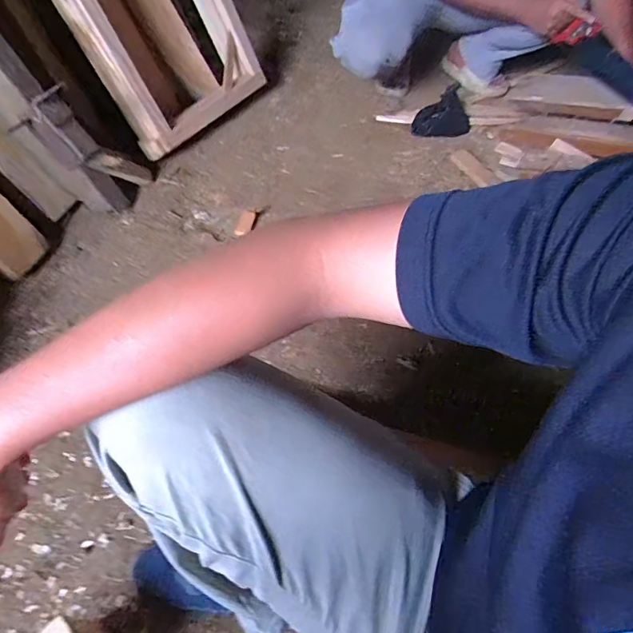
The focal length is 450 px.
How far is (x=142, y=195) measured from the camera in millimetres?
1231

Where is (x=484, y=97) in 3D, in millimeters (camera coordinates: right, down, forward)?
(530, -692, 1407)

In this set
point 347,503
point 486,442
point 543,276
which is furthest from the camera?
point 486,442

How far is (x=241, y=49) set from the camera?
1.434 m

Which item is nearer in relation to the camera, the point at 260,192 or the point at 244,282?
the point at 244,282

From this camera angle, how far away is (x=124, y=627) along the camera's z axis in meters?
0.651

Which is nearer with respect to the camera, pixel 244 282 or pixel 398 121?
pixel 244 282

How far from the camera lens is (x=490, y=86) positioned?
4.620ft

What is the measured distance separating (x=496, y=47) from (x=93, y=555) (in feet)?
4.963

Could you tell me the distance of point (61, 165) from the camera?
107.9 centimetres

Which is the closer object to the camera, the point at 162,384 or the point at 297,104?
the point at 162,384

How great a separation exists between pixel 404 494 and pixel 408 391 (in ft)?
1.619

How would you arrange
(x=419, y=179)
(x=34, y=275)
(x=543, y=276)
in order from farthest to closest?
(x=419, y=179) → (x=34, y=275) → (x=543, y=276)

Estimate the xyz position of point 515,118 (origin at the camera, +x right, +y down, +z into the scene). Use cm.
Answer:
(56.2, -55.8, 125.7)

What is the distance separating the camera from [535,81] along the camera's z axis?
3.967ft

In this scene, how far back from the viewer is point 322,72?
159.1 centimetres

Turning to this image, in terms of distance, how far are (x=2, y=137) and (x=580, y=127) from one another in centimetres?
142.0

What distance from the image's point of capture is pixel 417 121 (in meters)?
1.354

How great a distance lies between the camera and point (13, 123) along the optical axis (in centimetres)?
102.9

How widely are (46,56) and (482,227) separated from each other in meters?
1.516

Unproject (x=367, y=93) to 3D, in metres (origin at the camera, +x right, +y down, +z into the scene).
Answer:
(0.165, -0.727, 1.451)

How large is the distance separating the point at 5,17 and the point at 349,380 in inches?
52.77

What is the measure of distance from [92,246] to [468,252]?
42.73 inches
